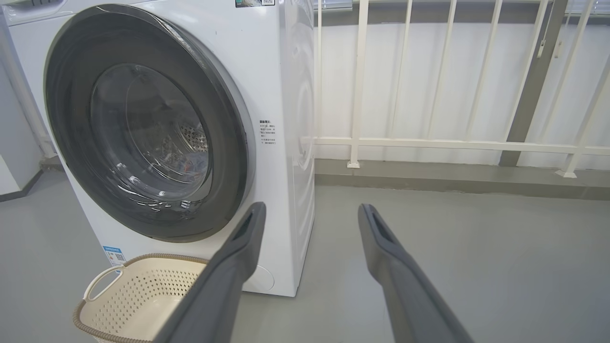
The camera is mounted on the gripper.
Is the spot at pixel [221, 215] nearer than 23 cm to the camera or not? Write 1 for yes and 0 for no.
0

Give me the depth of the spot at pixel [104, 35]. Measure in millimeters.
392 mm

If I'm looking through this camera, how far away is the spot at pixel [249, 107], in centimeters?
43.1 cm

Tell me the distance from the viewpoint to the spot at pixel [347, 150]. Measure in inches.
51.5 in

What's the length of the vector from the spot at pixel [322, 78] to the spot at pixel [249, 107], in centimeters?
81.1 cm

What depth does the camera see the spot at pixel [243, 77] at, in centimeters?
41.3 cm

